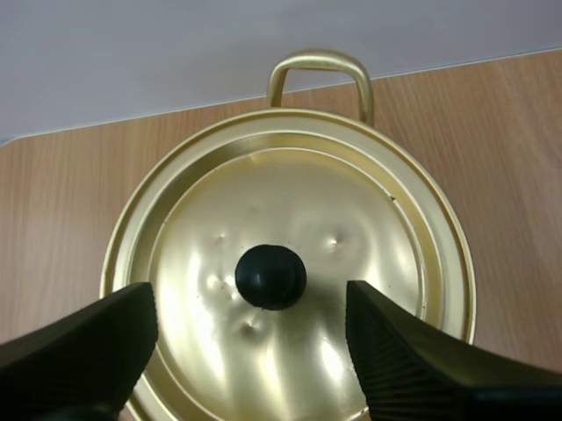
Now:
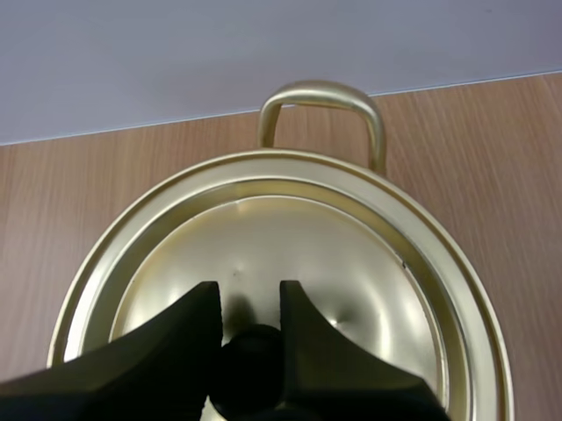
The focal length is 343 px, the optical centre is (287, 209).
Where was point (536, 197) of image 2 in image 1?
[491, 166]
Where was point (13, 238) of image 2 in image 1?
[35, 219]
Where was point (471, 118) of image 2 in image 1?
[436, 99]
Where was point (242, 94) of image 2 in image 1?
[236, 84]
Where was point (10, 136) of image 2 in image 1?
[27, 129]
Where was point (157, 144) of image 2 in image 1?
[161, 131]
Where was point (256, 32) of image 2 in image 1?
[246, 30]
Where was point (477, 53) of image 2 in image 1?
[437, 42]
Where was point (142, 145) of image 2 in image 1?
[148, 132]
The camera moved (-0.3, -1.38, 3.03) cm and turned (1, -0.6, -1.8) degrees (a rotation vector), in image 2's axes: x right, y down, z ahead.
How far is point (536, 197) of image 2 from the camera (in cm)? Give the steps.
Same point in image 1: (491, 166)
Lens distortion: small
With the camera's turn undone = (491, 166) rotated by (-1, 0.6, 1.8) degrees = (497, 178)
Parallax in x = 497 - 536 = -39 px
Pixels from centre = 497 - 287 = 210 px
Depth = (focal length · move right - pixels from centre · move ahead) / parallax = (343 · (-0.3) - 210 · 3.03) / (-39) = (-102.9 - 636.3) / (-39) = -739.2 / (-39) = 19.0 cm
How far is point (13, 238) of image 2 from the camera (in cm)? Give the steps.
Same point in image 1: (35, 219)
Lens distortion: small
With the camera's turn undone = (35, 219) rotated by (-1, 0.6, 1.8) degrees = (40, 217)
Parallax in x = 40 - 13 = 27 px
Pixels from centre = 40 - 287 = -247 px
Depth = (focal length · move right - pixels from centre · move ahead) / parallax = (343 · (-0.3) - (-247) · 3.03) / 27 = (-102.9 - (-748.41)) / 27 = 645.51 / 27 = 23.9 cm
